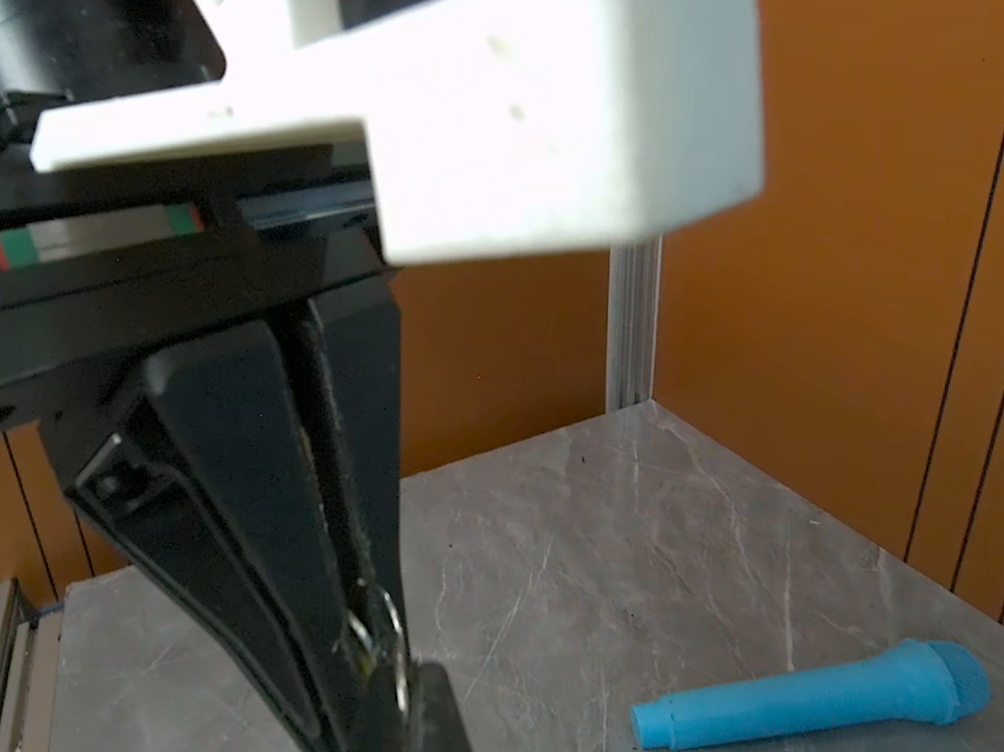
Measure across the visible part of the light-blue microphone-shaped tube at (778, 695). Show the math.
True span ≈ 23.1 cm
Edge pixels: (632, 710), (986, 676)
Span in the image = √((986 − 632)² + (710 − 676)²) = 356 px
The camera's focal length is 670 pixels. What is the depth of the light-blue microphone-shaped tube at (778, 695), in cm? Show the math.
Depth = focal length × true span / span in the image = 670 × 23.1 / 356 = 43.5 cm
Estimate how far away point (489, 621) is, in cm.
56.7
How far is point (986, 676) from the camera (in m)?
0.44
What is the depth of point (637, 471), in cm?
73.6
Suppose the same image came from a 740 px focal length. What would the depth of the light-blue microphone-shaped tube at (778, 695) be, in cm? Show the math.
Depth = focal length × true span / span in the image = 740 × 23.1 / 356 = 48.0 cm
